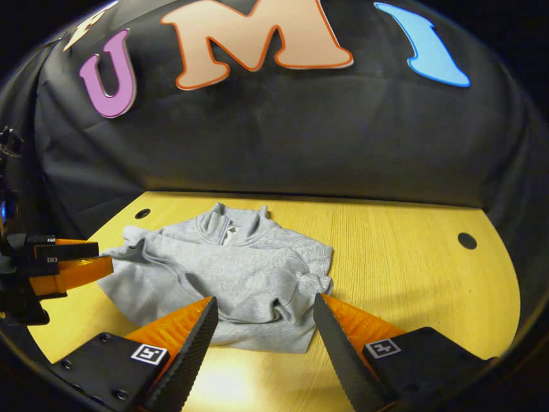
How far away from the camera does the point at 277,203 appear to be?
18.25 inches

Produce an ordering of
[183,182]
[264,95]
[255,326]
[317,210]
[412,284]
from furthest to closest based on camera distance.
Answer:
[183,182] > [317,210] > [264,95] > [412,284] > [255,326]

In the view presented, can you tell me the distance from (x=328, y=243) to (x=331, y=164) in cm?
18.9

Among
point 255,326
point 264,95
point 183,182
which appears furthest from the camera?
point 183,182

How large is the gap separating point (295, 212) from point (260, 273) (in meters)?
0.184

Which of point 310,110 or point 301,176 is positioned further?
point 301,176

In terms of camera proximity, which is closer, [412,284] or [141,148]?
[412,284]

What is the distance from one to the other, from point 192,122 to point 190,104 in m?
0.049

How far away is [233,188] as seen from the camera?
50.1 cm

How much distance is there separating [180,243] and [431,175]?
562 millimetres

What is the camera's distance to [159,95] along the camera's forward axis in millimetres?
357

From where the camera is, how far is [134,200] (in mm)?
585

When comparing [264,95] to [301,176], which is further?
[301,176]

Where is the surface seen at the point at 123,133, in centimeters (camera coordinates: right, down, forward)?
(-42.1, -24.2, 42.9)

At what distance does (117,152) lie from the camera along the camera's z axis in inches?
18.59

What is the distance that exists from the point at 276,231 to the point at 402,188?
0.307 meters

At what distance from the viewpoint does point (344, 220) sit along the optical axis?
0.381 metres

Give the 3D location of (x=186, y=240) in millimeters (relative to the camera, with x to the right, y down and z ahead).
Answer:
(-178, 77, 383)

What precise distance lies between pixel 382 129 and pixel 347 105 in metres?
0.088

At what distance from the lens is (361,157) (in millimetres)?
387

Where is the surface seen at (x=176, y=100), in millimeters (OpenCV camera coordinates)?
(-214, -275, 367)

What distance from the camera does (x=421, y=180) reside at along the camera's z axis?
380 mm

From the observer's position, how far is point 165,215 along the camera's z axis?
473 mm
